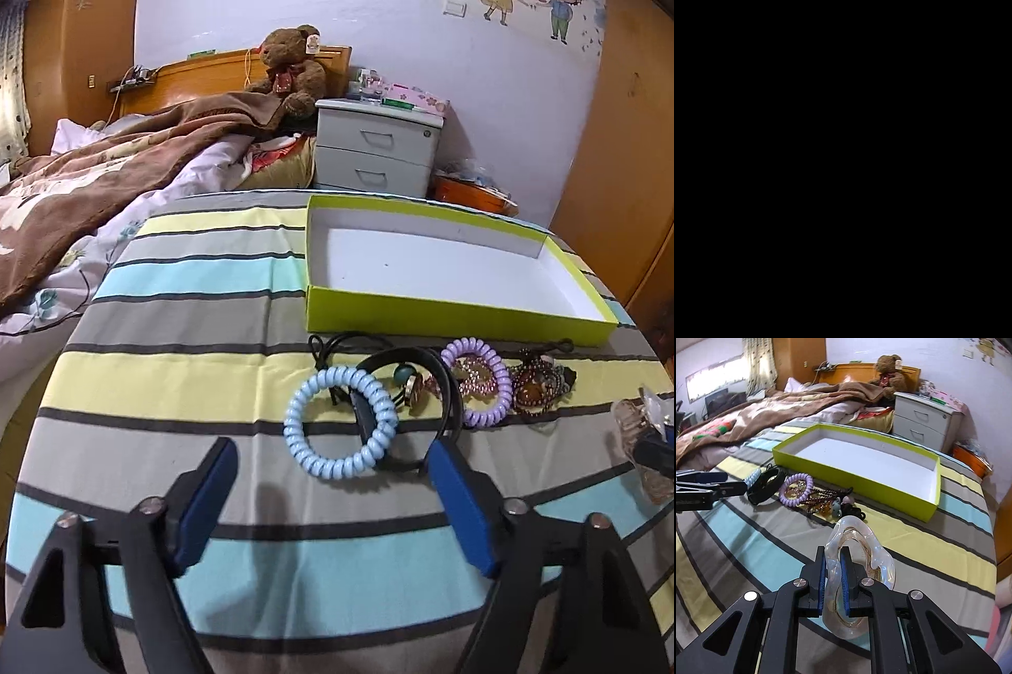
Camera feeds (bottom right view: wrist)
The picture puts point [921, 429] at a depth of 83.6 cm.
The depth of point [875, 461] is 28.3 cm.
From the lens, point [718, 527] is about 17.2 cm away.
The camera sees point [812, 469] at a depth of 23.2 cm.
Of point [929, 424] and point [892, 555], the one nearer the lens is point [892, 555].
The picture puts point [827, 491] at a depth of 22.0 cm.
